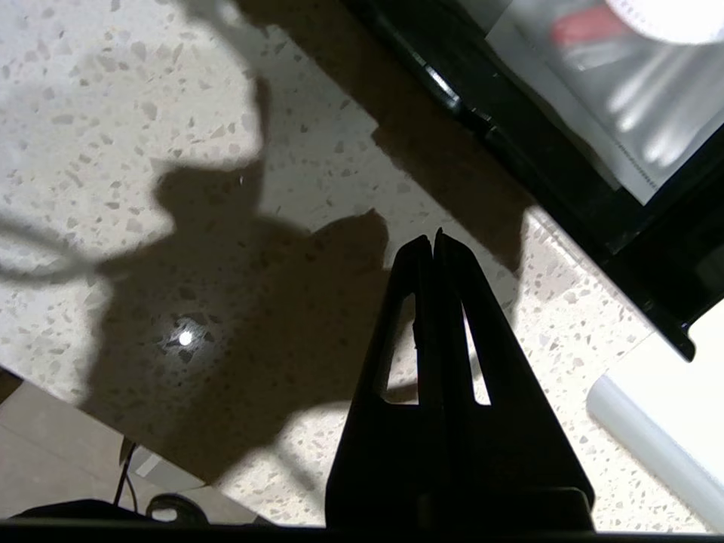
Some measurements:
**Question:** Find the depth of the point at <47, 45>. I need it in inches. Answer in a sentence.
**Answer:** In camera coordinates, the point at <47, 45> has a depth of 5.6 in.

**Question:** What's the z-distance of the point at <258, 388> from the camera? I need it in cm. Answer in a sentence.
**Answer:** The camera sees the point at <258, 388> at a depth of 18.8 cm.

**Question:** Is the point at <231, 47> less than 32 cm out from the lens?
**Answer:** yes

